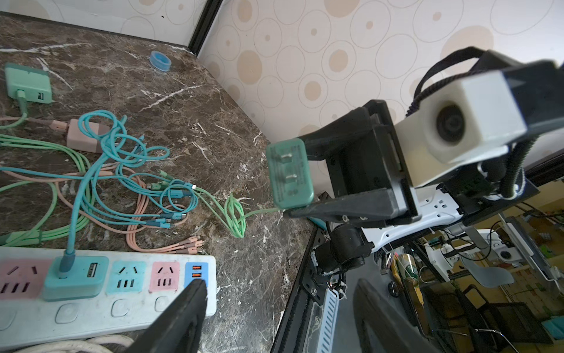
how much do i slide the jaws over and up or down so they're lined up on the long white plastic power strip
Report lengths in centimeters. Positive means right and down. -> [-19.0, +12.3]
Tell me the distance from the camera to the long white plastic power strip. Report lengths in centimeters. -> 20.2
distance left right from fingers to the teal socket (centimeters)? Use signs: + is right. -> -18.1
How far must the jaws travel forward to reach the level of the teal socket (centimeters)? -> 10.2
